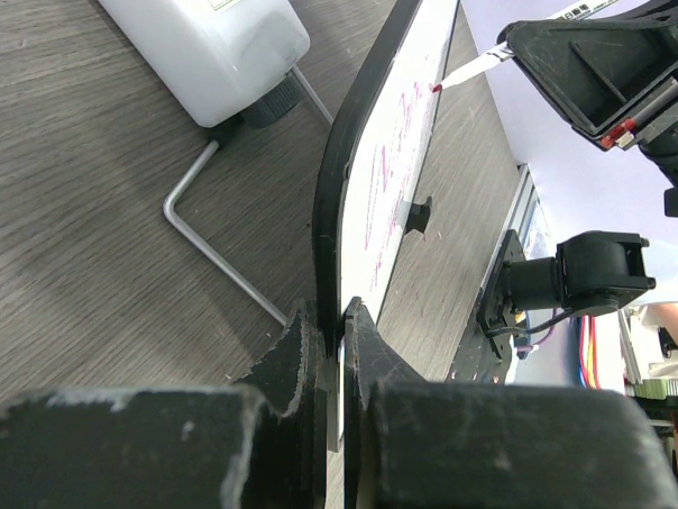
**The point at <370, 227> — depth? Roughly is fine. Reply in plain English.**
The distance from the camera to the point at <370, 227> is 15 cm.

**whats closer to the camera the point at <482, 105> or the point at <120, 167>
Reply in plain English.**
Between the point at <482, 105> and the point at <120, 167>, the one closer to the camera is the point at <120, 167>.

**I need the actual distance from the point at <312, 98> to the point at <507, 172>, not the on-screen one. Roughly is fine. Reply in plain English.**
The Euclidean distance from the point at <312, 98> to the point at <507, 172> measures 46 cm.

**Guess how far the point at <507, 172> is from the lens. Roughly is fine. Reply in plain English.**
Seen from the camera, the point at <507, 172> lies at a depth of 68 cm.

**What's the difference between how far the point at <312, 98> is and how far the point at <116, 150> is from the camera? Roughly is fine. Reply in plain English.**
The range offset of the point at <312, 98> beyond the point at <116, 150> is 12 cm.

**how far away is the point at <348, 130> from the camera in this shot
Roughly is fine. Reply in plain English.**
Seen from the camera, the point at <348, 130> lies at a depth of 9 cm.

